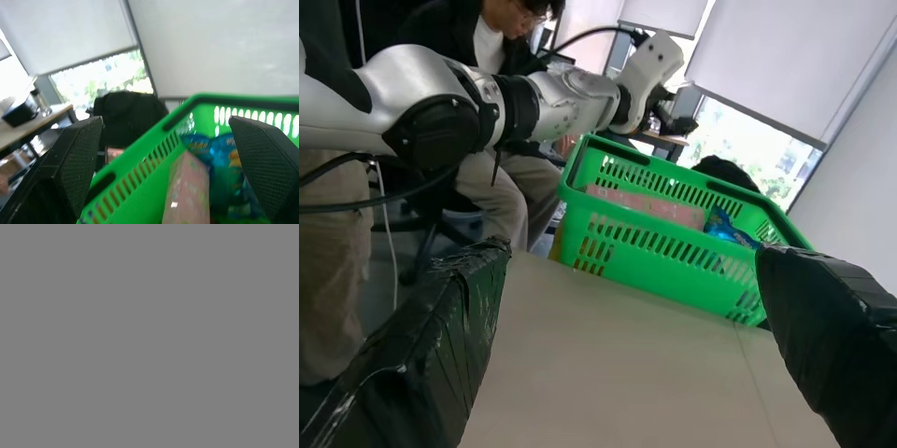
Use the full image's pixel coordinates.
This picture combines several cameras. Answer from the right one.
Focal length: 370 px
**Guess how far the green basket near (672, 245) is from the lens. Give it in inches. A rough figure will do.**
18 in.

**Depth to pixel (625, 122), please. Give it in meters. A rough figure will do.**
0.43 m.

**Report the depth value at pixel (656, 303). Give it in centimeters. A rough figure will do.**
46 cm.

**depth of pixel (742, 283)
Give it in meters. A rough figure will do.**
0.46 m.

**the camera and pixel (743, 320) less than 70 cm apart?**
Yes.

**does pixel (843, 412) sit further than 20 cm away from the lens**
No.

